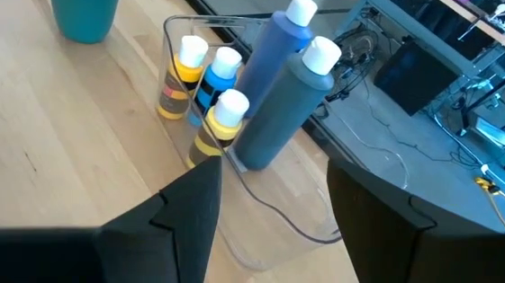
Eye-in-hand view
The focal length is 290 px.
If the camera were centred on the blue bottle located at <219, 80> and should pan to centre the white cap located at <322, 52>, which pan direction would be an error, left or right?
left

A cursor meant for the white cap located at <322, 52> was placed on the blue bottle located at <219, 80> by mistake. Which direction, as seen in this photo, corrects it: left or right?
right

